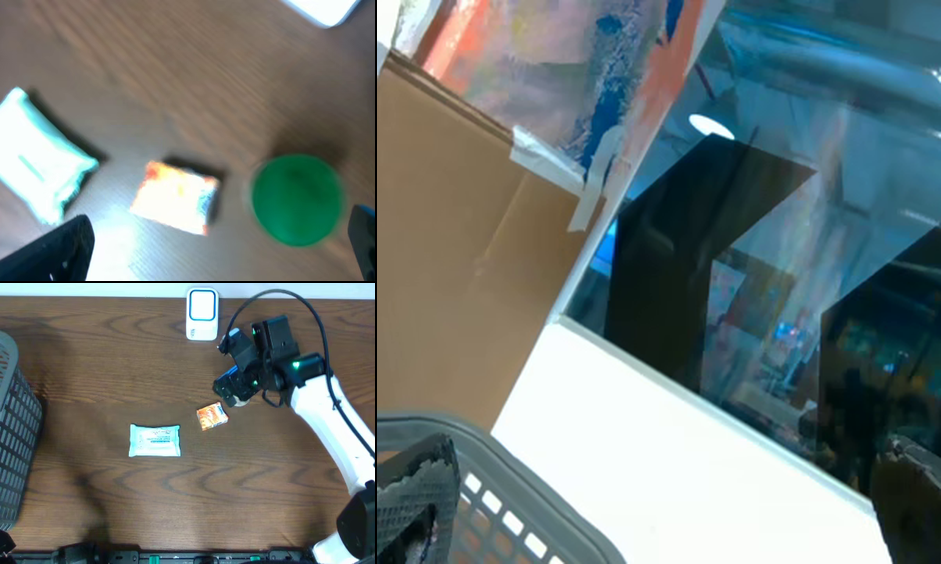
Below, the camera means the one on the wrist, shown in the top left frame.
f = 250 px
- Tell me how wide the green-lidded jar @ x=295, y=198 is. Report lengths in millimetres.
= 67
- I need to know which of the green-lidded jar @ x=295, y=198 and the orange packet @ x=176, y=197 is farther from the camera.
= orange packet
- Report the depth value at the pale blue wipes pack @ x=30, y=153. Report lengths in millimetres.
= 256
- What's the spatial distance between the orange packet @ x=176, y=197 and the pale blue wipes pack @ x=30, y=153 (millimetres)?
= 157
